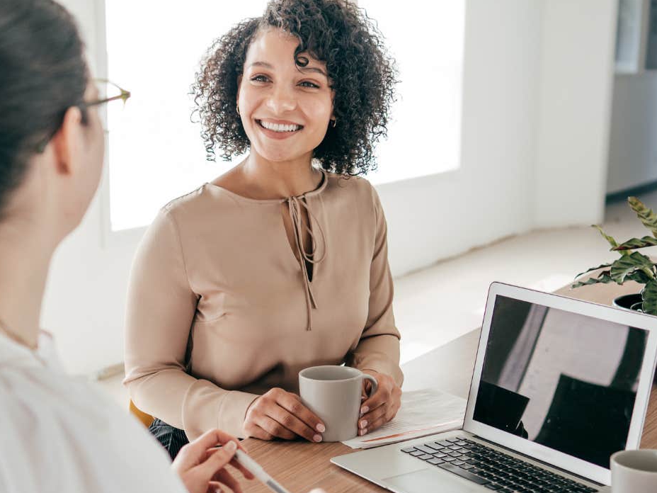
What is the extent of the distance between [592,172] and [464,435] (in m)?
6.60

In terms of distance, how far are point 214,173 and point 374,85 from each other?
2633mm

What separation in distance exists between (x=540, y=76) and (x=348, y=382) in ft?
22.1

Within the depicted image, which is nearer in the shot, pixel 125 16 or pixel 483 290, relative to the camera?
pixel 125 16

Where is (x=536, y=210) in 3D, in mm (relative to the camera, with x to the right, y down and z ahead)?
(1812, -317, 7644)

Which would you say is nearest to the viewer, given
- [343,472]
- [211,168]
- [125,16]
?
[343,472]

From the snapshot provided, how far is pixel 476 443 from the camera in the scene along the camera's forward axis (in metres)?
1.22

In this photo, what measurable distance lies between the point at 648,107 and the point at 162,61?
252 inches

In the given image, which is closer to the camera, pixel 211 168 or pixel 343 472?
pixel 343 472

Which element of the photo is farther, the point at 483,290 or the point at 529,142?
the point at 529,142

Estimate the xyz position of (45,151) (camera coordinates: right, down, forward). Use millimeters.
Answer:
(-249, -83, 757)

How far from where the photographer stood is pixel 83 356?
11.8 ft

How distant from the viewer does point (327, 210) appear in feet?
5.52

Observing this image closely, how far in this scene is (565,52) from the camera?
24.3 ft

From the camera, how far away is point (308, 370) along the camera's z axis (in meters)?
1.26

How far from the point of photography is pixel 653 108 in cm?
899

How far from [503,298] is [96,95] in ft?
2.19

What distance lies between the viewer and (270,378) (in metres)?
1.58

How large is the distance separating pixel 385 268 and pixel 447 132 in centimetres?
465

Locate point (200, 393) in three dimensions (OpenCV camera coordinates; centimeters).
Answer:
(-21, 25, 145)

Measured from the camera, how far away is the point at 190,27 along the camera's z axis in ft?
13.2

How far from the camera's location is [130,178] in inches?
152

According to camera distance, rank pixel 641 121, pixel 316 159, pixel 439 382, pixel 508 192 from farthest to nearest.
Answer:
pixel 641 121 > pixel 508 192 > pixel 316 159 > pixel 439 382
